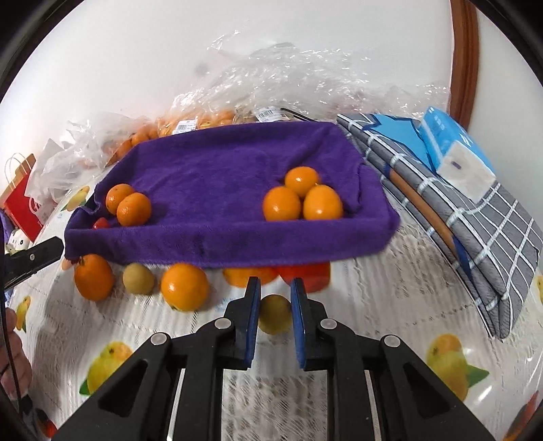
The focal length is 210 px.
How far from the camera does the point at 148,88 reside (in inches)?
13.45

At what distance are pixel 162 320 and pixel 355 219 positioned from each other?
16.0 centimetres

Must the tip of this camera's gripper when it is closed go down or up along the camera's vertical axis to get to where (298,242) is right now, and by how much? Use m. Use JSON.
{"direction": "up", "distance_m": 0.029}

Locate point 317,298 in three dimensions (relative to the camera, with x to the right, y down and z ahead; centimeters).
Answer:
(2.9, 4.8, 14.0)

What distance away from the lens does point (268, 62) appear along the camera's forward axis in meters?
0.317

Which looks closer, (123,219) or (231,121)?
(123,219)

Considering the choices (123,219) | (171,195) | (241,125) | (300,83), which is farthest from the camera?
(300,83)

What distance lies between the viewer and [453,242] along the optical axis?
0.134 meters

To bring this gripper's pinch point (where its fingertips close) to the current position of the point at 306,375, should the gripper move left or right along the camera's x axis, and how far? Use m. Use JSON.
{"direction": "right", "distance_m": 0.018}

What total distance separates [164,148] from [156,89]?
9.16 inches

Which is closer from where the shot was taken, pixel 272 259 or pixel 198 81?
pixel 272 259

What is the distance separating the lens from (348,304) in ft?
0.443

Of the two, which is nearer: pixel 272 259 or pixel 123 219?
pixel 272 259

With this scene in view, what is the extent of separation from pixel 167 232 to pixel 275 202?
8.7 cm

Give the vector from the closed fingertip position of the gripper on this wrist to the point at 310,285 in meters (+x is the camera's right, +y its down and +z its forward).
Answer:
(0.024, 0.003, 0.018)

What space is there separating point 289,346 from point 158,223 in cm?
17.1

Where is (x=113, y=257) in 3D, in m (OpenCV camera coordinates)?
(-0.161, 0.027, 0.160)

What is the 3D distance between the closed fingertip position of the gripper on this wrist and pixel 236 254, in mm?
40

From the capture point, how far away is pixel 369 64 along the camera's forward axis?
0.314 m

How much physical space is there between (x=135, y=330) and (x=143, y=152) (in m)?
0.285

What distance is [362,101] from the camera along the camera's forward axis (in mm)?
321

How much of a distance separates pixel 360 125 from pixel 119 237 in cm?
29.2

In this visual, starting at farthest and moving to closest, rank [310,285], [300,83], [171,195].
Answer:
[300,83], [171,195], [310,285]

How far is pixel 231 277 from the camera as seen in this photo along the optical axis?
6.11 inches

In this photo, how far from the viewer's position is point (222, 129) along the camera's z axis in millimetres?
279

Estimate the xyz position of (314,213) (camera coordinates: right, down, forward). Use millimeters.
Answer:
(29, -13, 157)

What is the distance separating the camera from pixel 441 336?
10.4 centimetres
